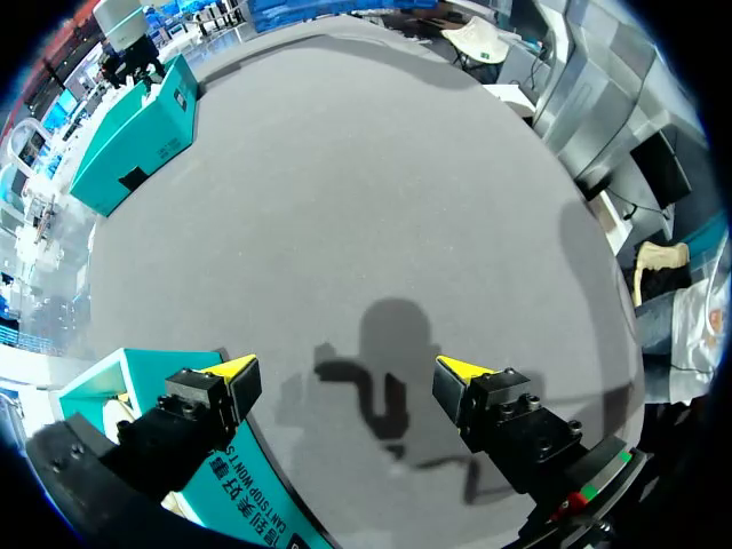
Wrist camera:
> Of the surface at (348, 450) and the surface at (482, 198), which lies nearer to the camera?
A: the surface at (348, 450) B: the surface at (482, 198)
A
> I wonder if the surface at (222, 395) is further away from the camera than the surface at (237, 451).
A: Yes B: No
B
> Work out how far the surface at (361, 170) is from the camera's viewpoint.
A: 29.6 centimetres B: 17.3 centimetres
A
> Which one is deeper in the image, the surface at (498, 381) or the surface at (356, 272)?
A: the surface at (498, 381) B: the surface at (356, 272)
B
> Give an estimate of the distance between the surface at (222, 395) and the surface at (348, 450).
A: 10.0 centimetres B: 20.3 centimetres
B
